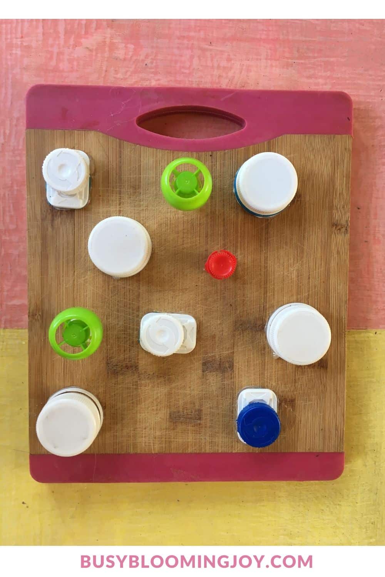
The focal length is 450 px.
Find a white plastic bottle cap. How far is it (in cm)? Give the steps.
Location: (68, 423)
Endpoints: (46, 449), (91, 398)
Apparent size = √((91 − 46)² + (449 − 398)²) = 68 px
Actual size ≈ 5.3 cm
Depth = focal length × actual size ÷ apparent size = 450 × 5.3 ÷ 68 = 35.1 cm
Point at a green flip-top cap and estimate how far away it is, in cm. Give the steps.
Location: (76, 332)
Endpoints: (48, 338), (102, 326)
Apparent size = √((102 − 48)² + (338 − 326)²) = 55 px
Actual size ≈ 4.2 cm
Depth = focal length × actual size ÷ apparent size = 450 × 4.2 ÷ 55 = 34.4 cm
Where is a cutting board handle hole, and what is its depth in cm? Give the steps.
Location: (190, 122)
Endpoints: (136, 121), (245, 123)
Apparent size = √((245 − 136)² + (123 − 121)²) = 109 px
Actual size ≈ 9.4 cm
Depth = focal length × actual size ÷ apparent size = 450 × 9.4 ÷ 109 = 38.8 cm
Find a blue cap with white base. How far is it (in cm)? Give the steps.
Location: (258, 424)
Endpoints: (248, 404), (268, 444)
Apparent size = √((268 − 248)² + (444 − 404)²) = 45 px
Actual size ≈ 3.5 cm
Depth = focal length × actual size ÷ apparent size = 450 × 3.5 ÷ 45 = 35.0 cm
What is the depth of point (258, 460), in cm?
39.0
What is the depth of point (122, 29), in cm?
40.4
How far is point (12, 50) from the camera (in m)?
0.40
